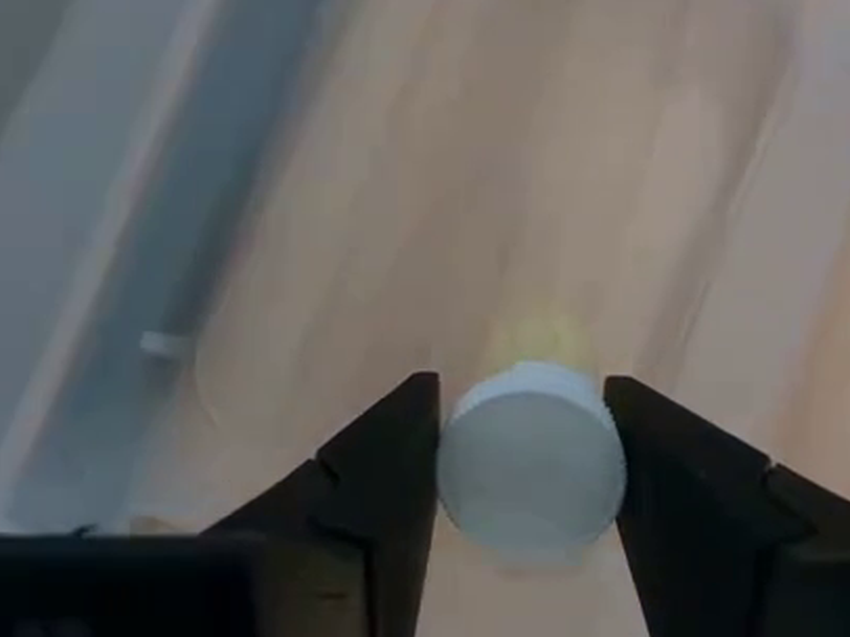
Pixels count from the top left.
From where this photo was taken, how far away is the white cap?
Answer:
around 3.4 in
the white cap, width
Answer:
around 0.9 in
